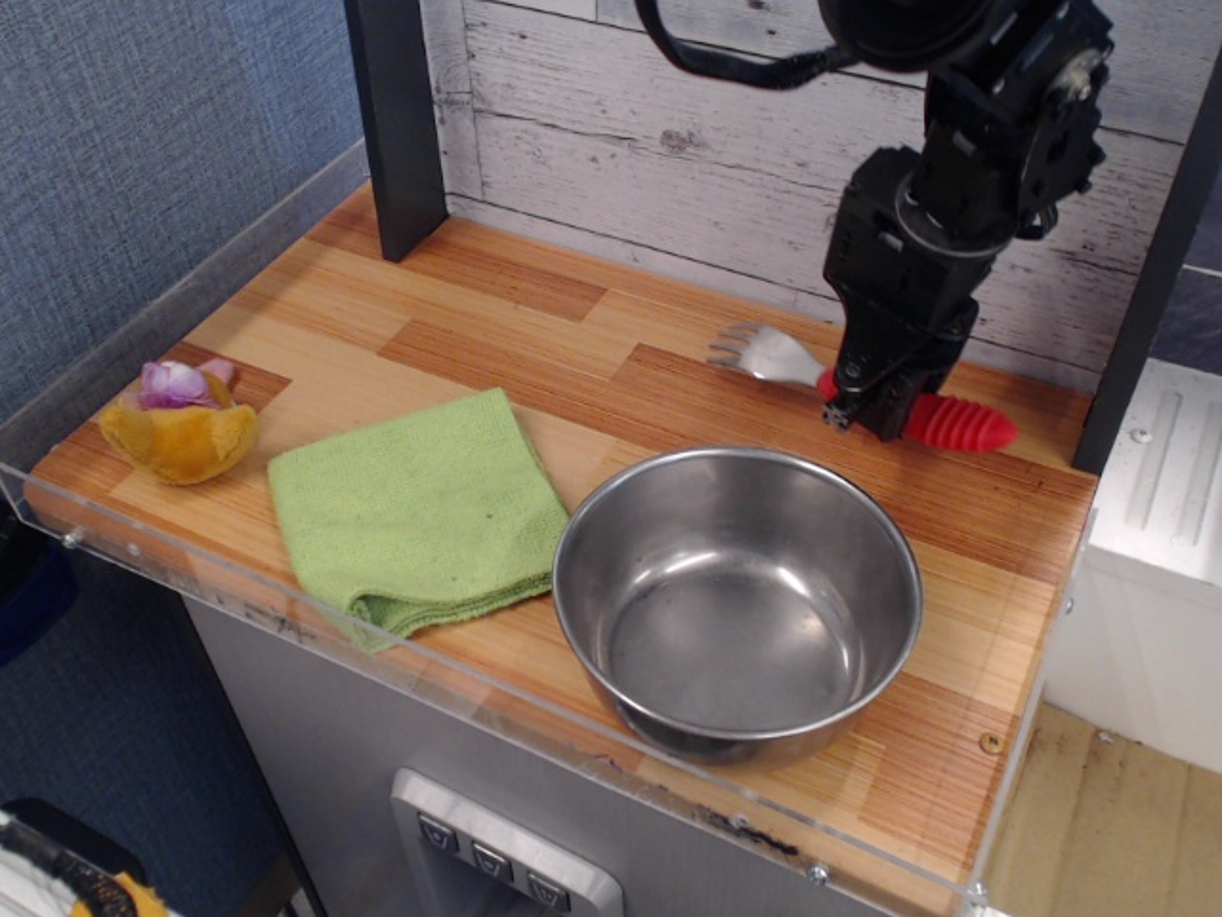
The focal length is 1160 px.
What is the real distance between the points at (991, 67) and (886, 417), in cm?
16.1
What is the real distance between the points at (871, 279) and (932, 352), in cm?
6.0
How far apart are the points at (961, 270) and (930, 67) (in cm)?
12.6
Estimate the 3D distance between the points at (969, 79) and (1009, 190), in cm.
7.1
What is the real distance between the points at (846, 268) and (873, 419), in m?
0.070
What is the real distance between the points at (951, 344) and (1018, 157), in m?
0.110
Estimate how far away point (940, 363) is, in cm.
45.4
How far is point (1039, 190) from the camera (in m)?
0.350
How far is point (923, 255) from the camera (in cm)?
38.4
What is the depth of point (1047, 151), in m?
0.332
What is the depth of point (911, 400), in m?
0.432
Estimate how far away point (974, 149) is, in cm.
34.5
